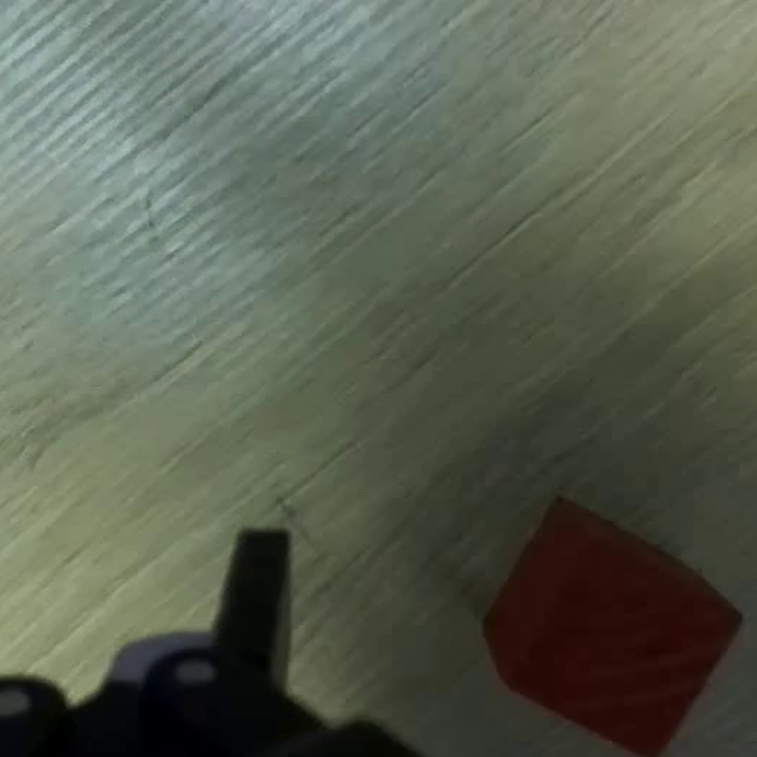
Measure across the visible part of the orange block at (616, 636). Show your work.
Physical size ≈ 5.2 cm
Opposite edges: (509, 575), (705, 687)
Apparent size = √((705 − 509)² + (687 − 575)²) = 226 px
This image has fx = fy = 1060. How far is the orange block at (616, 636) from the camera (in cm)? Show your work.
Depth = focal length × physical size ÷ apparent size = 1060 × 5.2 ÷ 226 = 24.4 cm
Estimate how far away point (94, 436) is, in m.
0.259
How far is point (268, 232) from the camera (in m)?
0.251
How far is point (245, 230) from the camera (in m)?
0.251
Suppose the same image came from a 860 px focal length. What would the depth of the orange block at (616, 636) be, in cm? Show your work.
Depth = focal length × physical size ÷ apparent size = 860 × 5.2 ÷ 226 = 19.8 cm
